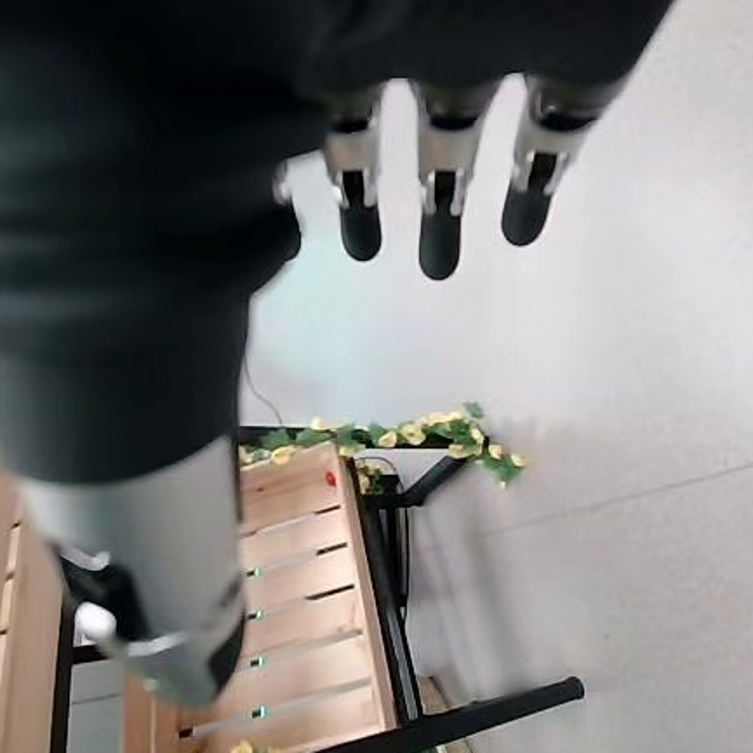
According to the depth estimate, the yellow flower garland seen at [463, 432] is 93 cm from the camera.
